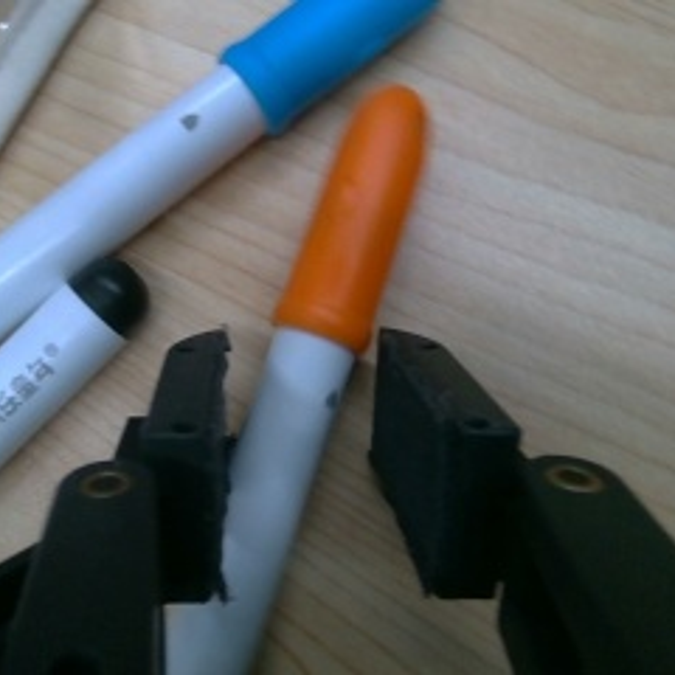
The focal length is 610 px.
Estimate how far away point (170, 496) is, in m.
0.069
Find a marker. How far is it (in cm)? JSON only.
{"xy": [344, 265], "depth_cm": 10.2}
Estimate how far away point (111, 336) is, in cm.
10.5
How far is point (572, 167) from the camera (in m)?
0.115
